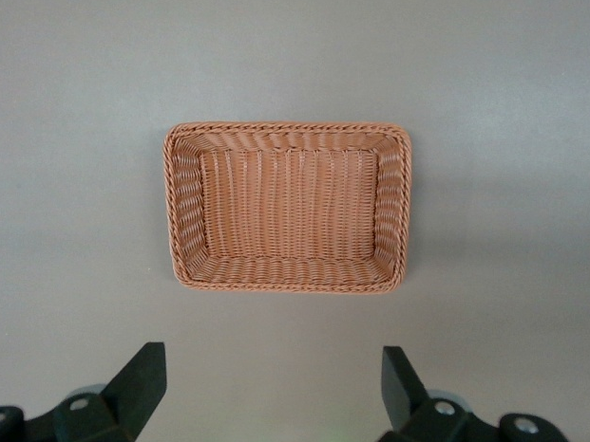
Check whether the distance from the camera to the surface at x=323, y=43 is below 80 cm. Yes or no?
Yes

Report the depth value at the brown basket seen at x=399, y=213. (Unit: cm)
~52.1 cm

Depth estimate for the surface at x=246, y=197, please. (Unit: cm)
~58.6 cm

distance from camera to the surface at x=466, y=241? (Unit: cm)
~58.8 cm

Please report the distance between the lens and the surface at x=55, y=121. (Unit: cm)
~57.9 cm

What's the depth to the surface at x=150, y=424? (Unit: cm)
~68.5 cm

